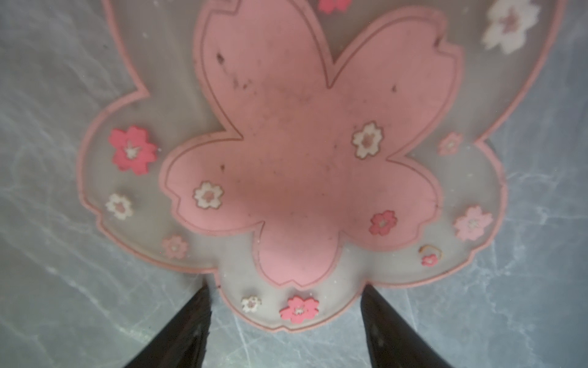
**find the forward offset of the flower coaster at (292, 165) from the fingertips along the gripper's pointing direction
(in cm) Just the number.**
0.5

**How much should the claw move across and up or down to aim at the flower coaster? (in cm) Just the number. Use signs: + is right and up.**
+0.3, +6.0

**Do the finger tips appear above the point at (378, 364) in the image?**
yes

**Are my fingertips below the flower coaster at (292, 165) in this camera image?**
yes

